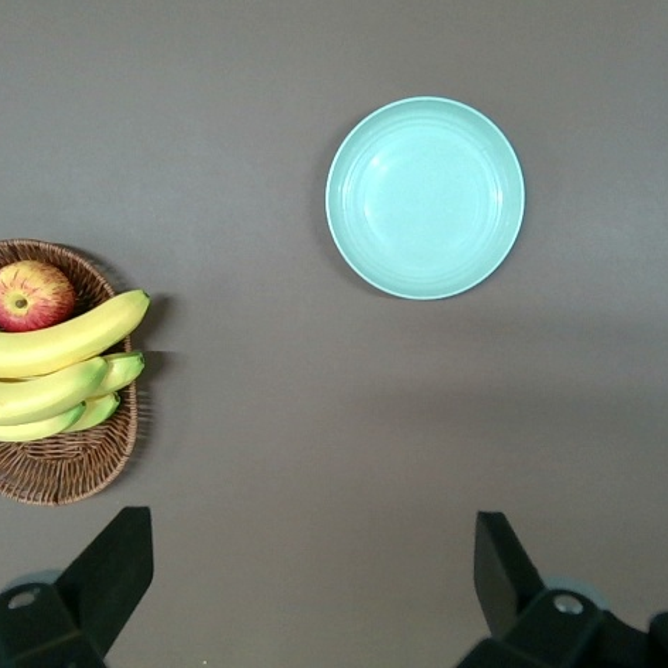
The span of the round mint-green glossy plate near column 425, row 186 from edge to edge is 19.8 centimetres.
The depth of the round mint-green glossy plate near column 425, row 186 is 56.3 centimetres.
